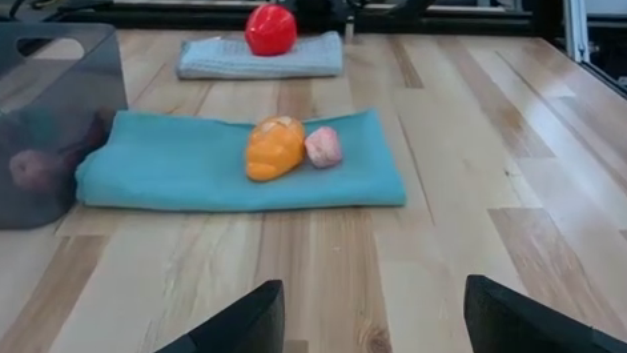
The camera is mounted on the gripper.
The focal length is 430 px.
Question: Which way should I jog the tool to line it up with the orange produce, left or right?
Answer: Left.

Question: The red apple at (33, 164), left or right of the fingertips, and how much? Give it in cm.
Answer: Left 19.9 centimetres.

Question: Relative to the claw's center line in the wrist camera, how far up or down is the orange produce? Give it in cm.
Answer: Up 0.4 centimetres.

